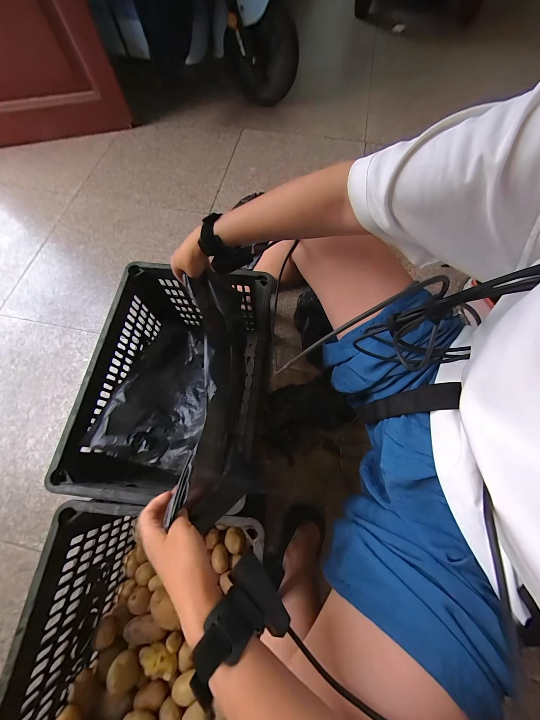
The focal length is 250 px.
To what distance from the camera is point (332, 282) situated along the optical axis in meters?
0.41

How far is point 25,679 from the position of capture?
36.0cm

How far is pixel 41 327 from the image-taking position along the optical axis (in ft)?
2.75

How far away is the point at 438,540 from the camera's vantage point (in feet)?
0.92

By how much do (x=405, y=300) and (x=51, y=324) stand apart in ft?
3.44

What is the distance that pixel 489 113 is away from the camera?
7.20 inches

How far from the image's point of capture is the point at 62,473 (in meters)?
0.43

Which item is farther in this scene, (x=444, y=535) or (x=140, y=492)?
(x=140, y=492)

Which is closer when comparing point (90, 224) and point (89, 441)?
point (89, 441)

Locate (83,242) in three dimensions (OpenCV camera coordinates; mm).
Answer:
(-722, -456, 964)

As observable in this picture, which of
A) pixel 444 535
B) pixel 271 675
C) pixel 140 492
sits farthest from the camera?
pixel 140 492

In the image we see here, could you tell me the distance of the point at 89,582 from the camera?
18.51 inches

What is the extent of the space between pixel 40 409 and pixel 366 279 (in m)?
0.95

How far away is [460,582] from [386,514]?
3.58 inches

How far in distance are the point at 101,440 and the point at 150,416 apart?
88mm

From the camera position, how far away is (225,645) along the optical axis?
19.6 cm

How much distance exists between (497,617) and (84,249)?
1.35 metres

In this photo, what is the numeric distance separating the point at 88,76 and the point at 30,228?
684 millimetres

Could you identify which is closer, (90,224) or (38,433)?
(38,433)

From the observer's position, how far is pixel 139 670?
452 millimetres

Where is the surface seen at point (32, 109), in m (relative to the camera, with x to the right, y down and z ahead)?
(-1.065, -1.123, 1.117)

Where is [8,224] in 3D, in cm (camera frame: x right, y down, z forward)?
(-105.0, -54.4, 100.1)

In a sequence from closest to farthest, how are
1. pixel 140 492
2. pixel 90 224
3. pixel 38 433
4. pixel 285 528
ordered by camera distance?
1. pixel 140 492
2. pixel 285 528
3. pixel 38 433
4. pixel 90 224
